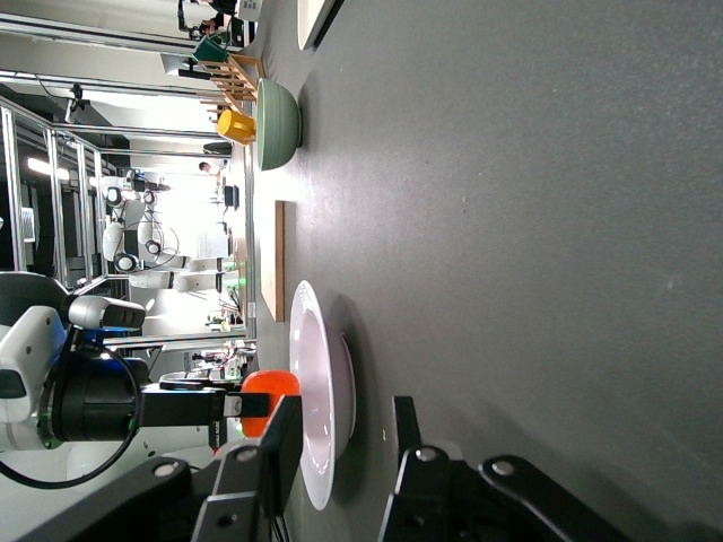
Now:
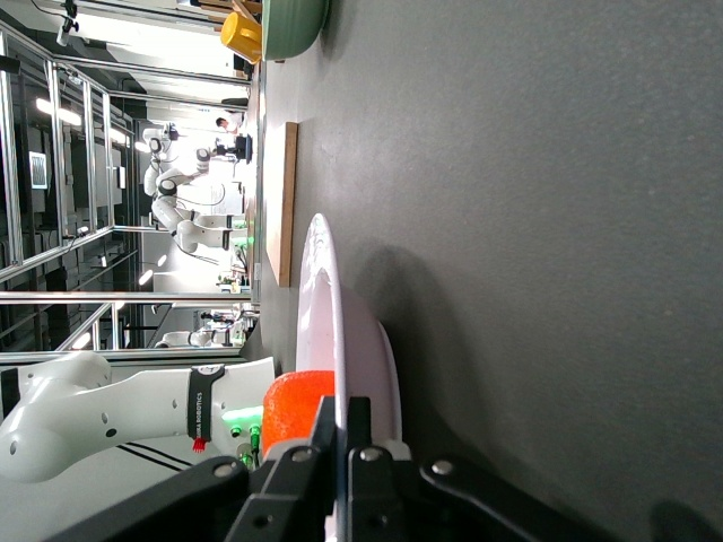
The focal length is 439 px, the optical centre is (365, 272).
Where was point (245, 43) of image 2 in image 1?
[238, 132]
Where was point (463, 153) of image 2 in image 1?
[362, 258]
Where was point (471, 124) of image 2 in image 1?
[364, 247]
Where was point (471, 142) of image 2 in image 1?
[364, 255]
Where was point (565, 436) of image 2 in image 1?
[390, 365]
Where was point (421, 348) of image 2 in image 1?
[354, 345]
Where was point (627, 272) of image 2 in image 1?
[396, 309]
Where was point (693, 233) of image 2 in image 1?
[403, 298]
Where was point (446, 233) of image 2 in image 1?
[359, 292]
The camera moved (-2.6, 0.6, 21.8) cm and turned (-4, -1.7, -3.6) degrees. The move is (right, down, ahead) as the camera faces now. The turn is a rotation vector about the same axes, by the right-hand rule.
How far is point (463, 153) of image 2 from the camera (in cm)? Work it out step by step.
Match in image 1: (362, 258)
Lens distortion: small
With the camera's turn undone = (362, 258) rotated by (4, 1.7, 3.6) degrees = (377, 227)
Disparity in x = 377 - 463 = -86 px
Pixels from centre = 377 - 365 = 12 px
Depth = (focal length * move right - pixels from centre * move ahead) / disparity = (439 * (-2.6) - 12 * 21.8) / (-86) = (-1141.4 - 261.6) / (-86) = -1403 / (-86) = 16.3 cm
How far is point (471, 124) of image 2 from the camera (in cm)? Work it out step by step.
Match in image 1: (364, 247)
Lens distortion: small
With the camera's turn undone = (364, 247) rotated by (4, 1.7, 3.6) degrees = (380, 216)
Disparity in y = 216 - 124 = 92 px
Pixels from centre = 216 - 272 = -56 px
Depth = (focal length * move down - pixels from centre * move ahead) / disparity = (439 * 0.6 - (-56) * 21.8) / 92 = (263.4 - (-1220.8)) / 92 = 1484.2 / 92 = 16.1 cm
